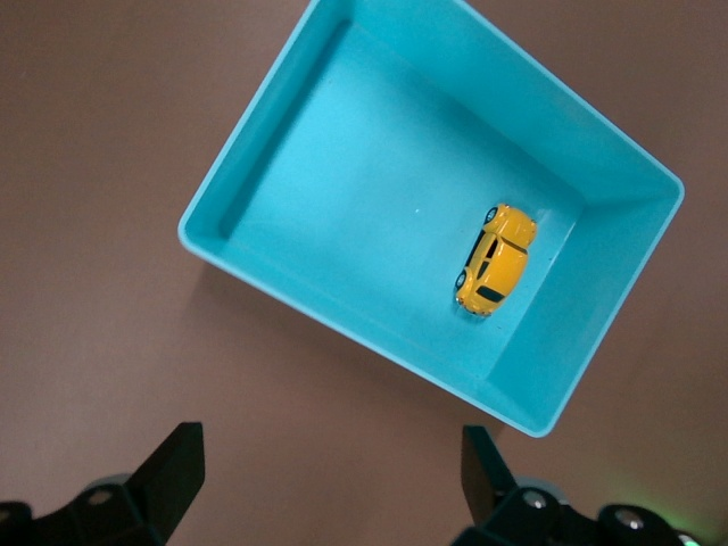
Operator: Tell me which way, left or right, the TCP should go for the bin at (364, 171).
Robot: right
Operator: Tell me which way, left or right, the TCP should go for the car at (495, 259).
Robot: right
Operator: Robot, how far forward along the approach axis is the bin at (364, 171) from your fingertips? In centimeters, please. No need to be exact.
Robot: about 25 centimeters
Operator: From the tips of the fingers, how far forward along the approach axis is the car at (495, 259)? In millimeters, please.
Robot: about 237 millimeters
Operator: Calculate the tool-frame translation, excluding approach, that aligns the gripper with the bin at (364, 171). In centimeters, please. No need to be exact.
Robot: right 1 centimeter; up 13 centimeters
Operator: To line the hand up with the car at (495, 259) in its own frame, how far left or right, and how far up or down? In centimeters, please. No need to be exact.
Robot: right 13 centimeters and up 5 centimeters
